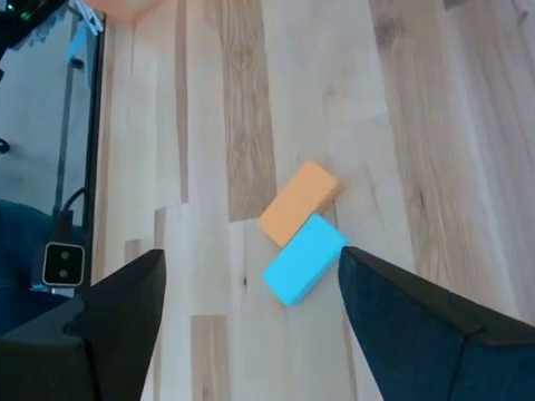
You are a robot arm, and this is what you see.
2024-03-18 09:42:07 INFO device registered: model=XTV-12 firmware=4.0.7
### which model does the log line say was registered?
the log line says the model is XTV-12.

### How far off are the gripper fingertips from the teal block at (301, 260)?
144 millimetres

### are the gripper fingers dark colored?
yes, the gripper fingers are dark.

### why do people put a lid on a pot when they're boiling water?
a lid traps the heat so the water boils faster.

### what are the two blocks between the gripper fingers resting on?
a wooden tabletop

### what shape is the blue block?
a rectangular block

